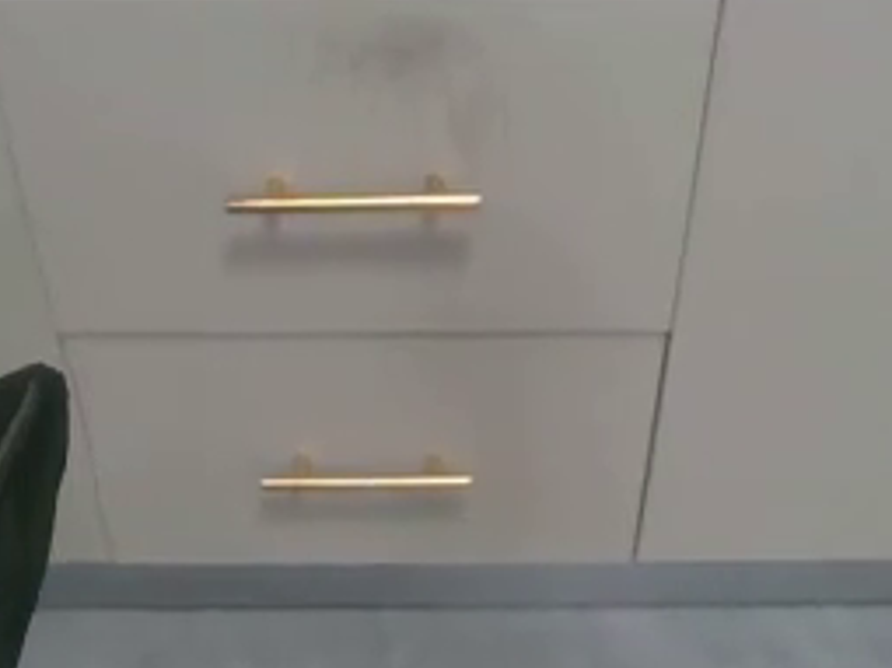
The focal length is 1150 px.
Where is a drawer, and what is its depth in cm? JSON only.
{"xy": [176, 92], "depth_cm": 63.4}
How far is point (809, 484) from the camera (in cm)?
81.3
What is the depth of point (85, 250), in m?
0.70
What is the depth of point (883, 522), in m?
0.84
